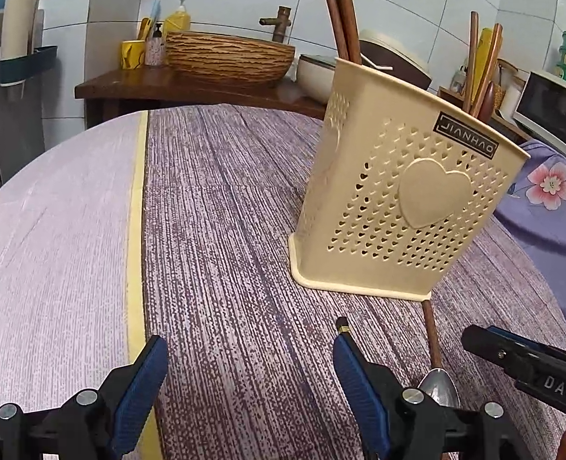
What's the depth to the spot at (x=45, y=121)?

67.2 cm.

Which of the spot at (x=486, y=161) or the spot at (x=314, y=308) is the shorter distance from the camera?

The spot at (x=486, y=161).

By what amount is the spot at (x=40, y=282) deeper than the spot at (x=13, y=390)?

6.1 cm.

Need to know if the spot at (x=204, y=359) is further from the camera than the spot at (x=116, y=386). (Y/N)

Y.

Checking: how far is the spot at (x=45, y=121) from the spot at (x=116, y=386)?

99.3 cm.

